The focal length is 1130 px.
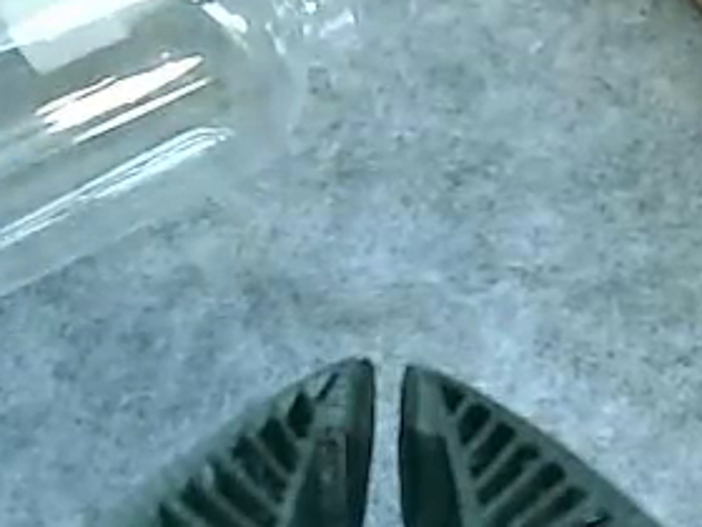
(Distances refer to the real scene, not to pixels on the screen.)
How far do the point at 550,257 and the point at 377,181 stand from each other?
1.30 inches

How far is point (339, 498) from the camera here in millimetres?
115

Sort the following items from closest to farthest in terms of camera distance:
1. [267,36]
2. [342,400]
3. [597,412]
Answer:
[342,400] < [597,412] < [267,36]

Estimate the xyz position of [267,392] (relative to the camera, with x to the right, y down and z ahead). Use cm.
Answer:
(-1.3, 2.0, 18.2)

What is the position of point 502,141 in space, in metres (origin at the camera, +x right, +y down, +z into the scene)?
(0.027, -0.022, 0.199)

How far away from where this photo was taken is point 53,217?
0.198 m

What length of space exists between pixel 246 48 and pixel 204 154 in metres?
0.024

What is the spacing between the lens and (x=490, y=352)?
18.2 cm

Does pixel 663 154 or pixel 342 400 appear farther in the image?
pixel 663 154

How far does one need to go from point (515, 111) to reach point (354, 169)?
0.103 ft

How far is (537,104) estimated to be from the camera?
20.3 cm

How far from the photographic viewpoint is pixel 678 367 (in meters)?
0.179

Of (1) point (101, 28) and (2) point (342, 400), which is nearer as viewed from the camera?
(2) point (342, 400)

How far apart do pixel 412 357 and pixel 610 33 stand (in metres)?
0.075

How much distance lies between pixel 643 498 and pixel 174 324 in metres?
0.079

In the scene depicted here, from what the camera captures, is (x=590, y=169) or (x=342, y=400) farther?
(x=590, y=169)

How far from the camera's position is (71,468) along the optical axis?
17.8 centimetres

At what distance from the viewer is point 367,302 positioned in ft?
0.615

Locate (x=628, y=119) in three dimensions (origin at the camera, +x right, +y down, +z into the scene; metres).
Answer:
(0.050, -0.026, 0.200)

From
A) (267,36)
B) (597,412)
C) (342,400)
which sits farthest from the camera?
(267,36)

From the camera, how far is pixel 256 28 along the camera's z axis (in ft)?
0.701

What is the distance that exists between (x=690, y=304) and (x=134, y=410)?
0.091 meters

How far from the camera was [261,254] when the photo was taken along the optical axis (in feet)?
0.631
